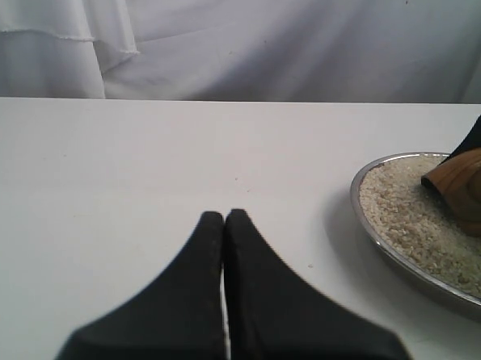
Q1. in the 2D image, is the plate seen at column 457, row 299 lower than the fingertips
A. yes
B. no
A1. A. yes

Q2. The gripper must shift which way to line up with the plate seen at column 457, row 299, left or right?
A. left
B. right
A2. B. right

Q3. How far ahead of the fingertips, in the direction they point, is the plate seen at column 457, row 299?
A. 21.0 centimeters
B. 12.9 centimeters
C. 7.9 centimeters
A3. B. 12.9 centimeters

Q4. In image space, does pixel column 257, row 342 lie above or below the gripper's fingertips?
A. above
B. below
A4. B. below

